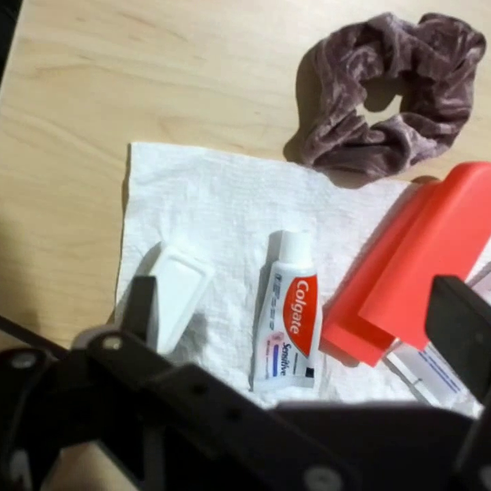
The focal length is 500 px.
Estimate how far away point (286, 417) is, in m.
0.093
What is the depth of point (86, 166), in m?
0.269
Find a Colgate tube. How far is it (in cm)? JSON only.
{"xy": [287, 327], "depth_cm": 27.7}
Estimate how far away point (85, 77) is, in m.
0.262
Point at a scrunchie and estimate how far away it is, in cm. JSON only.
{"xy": [434, 82], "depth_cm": 26.1}
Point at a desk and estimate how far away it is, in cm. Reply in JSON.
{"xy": [70, 109], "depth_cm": 26.3}
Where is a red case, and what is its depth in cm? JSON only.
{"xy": [424, 265], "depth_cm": 25.9}
